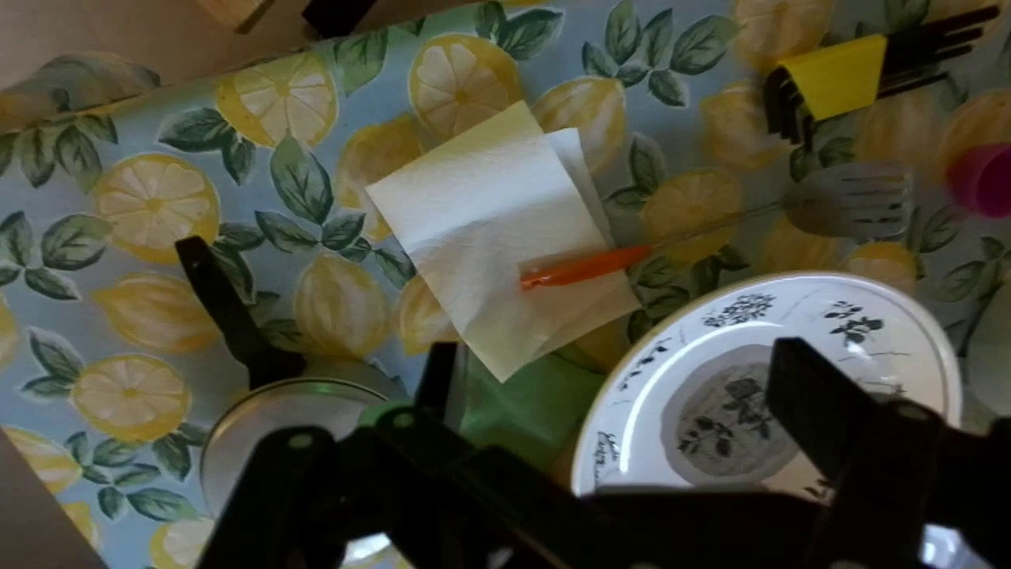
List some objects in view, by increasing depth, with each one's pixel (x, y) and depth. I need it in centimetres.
1. saucepan with black handle: [286, 391]; 38.7 cm
2. white paper napkin: [566, 143]; 41.9 cm
3. white paper napkin: [496, 202]; 42.2 cm
4. orange handled spatula: [873, 201]; 45.0 cm
5. green cloth: [541, 408]; 48.4 cm
6. white floral plate: [685, 407]; 50.8 cm

